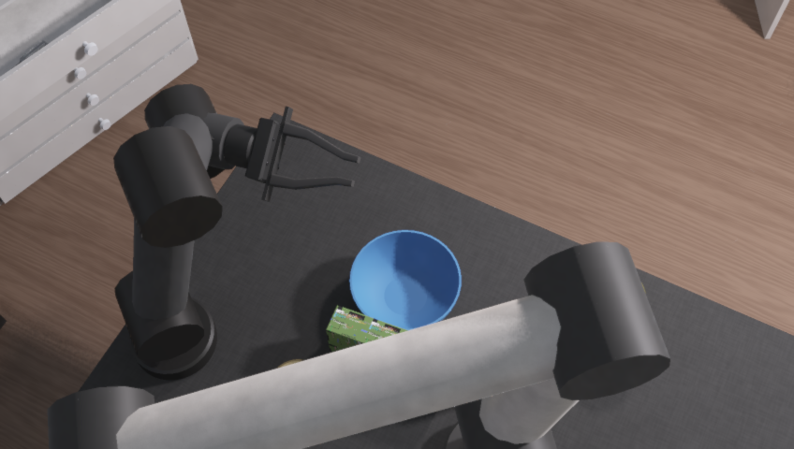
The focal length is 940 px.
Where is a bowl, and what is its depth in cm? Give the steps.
Location: (405, 279)
Opposite edges: (355, 260), (457, 296)
Span in pixels = sqrt((457 - 355)^2 + (296 - 260)^2) = 108 px
True span ≈ 16.4 cm
Depth = focal length * true span / span in pixels = 940 * 16.4 / 108 = 142.7 cm
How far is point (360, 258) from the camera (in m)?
1.427
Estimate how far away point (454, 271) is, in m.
1.422
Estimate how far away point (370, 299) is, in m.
1.437
